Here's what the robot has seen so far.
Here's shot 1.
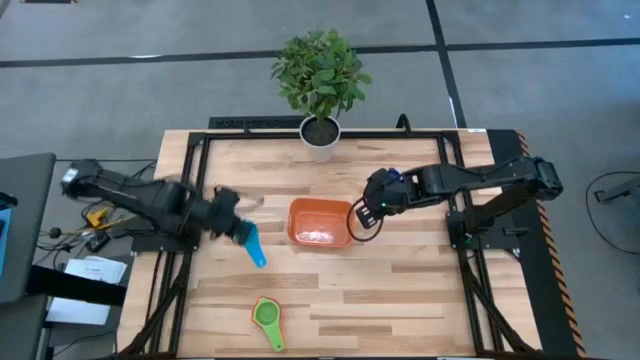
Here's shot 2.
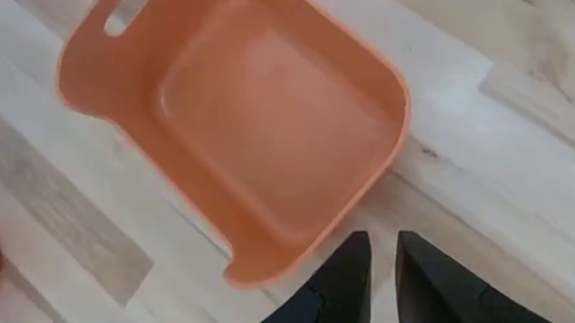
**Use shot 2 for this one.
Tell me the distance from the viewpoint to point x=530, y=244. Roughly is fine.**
25 centimetres.

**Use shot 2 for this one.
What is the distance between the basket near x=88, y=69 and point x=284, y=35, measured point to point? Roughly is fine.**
13 centimetres.

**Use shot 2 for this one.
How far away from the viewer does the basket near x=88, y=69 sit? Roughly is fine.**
30 centimetres.

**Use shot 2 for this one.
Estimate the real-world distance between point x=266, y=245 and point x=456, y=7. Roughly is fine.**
21 centimetres.

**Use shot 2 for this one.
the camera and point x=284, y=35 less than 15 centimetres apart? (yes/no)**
No.

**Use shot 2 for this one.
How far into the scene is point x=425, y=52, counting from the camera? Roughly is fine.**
29 centimetres.

